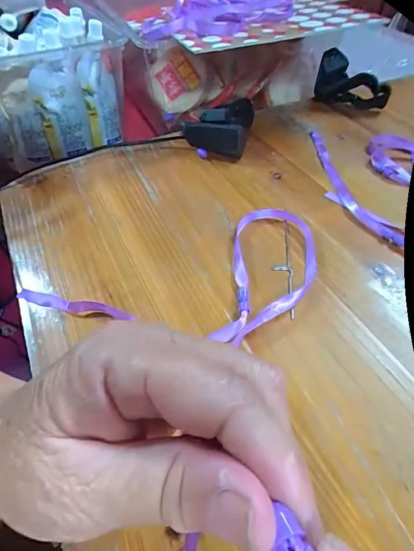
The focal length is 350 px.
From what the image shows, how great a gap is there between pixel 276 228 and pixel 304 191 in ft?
0.242

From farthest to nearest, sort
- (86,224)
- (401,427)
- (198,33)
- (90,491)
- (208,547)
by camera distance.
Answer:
(198,33)
(86,224)
(401,427)
(208,547)
(90,491)

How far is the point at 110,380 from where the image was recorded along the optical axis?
10.1 centimetres

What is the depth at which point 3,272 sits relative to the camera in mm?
467

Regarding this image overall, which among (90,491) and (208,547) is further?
(208,547)

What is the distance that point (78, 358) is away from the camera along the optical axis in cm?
10.6

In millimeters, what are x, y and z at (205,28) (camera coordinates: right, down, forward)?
(-1, -272, 387)

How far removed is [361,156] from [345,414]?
1.013 ft

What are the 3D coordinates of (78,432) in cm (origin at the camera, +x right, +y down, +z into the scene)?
(-3.7, 4.5, 10.3)

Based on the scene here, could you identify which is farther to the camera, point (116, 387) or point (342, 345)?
point (342, 345)

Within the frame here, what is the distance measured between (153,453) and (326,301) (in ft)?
0.668

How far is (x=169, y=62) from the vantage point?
1.553 ft

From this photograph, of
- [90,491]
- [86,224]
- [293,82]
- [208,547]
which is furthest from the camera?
[293,82]

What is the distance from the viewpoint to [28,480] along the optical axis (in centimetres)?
10.0

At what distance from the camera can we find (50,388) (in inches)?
4.12

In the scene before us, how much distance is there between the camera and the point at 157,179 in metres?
0.389

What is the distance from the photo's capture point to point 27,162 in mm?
460

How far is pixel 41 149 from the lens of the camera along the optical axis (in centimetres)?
45.6

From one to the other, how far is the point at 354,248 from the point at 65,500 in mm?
282

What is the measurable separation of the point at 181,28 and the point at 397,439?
45.5cm

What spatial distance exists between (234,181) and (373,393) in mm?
240

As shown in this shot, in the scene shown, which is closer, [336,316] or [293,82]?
[336,316]

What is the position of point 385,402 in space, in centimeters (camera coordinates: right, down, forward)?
(11.1, 7.9, 22.1)
